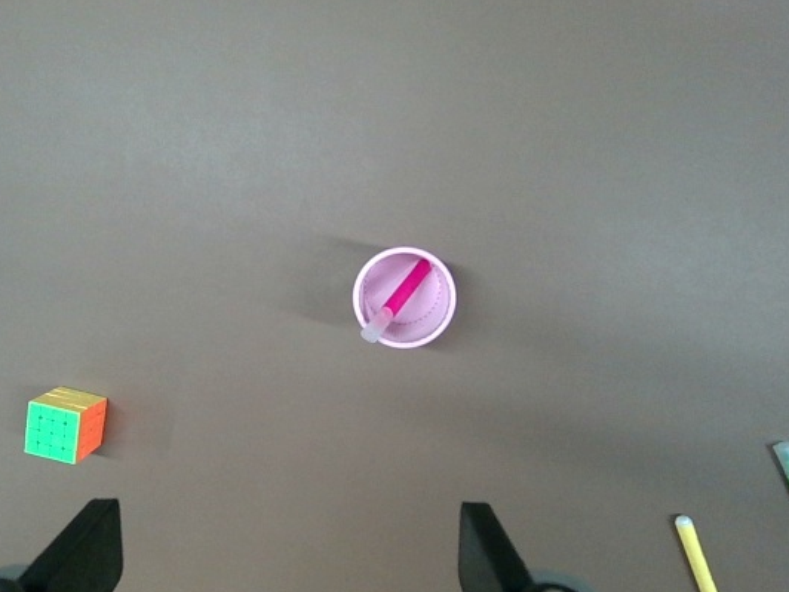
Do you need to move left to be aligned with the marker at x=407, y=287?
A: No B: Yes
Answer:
A
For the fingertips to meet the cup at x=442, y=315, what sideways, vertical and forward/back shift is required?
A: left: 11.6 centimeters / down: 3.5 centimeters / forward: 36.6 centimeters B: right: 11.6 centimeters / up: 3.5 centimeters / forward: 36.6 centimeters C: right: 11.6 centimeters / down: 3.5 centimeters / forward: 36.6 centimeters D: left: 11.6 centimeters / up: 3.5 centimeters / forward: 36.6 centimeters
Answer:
B
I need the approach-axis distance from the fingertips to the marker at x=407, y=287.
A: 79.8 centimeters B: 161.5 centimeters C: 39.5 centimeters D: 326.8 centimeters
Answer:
C
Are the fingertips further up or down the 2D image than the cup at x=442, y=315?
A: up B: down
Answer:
B
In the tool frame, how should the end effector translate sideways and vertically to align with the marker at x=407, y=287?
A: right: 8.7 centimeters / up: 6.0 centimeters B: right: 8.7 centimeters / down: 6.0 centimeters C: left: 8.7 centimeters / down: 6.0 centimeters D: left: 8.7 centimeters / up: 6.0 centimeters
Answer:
A
